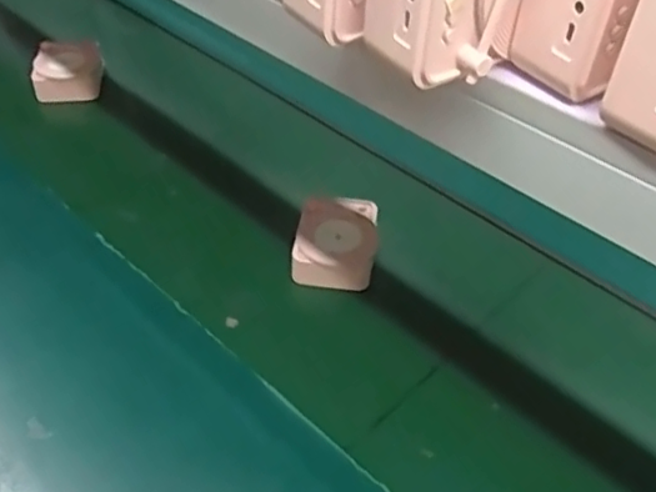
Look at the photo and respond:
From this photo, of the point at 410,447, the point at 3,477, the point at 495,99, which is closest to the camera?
the point at 495,99

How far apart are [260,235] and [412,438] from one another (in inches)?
13.28

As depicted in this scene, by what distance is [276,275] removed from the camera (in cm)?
88.2

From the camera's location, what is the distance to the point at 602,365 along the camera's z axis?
94.4 centimetres

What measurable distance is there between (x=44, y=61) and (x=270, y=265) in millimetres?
563

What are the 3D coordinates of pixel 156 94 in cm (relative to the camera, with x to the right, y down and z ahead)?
(-35.0, -31.0, 144.5)

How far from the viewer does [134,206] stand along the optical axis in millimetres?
995

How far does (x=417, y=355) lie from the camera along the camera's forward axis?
817 mm

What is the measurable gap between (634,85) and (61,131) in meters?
1.06

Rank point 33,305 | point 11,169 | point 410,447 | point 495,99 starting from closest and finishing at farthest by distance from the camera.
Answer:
1. point 495,99
2. point 410,447
3. point 33,305
4. point 11,169

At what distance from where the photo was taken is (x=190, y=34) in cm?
140.1

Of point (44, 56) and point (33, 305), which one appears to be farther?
point (44, 56)

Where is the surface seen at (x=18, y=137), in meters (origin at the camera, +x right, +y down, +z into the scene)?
(-0.511, -0.178, 1.169)

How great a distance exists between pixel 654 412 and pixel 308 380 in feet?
1.54

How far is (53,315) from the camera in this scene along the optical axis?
0.85m

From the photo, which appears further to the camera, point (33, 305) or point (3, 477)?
point (33, 305)

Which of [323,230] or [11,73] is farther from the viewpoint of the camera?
[11,73]

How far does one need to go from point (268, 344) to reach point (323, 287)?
10.5 centimetres

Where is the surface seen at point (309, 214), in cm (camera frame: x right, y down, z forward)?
(-2.4, -4.1, 90.0)

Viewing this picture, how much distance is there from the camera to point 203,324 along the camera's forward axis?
32.27 inches

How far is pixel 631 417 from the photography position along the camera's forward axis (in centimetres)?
92.6

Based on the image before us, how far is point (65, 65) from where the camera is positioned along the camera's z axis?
116.7 cm

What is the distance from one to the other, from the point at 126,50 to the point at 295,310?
817 mm
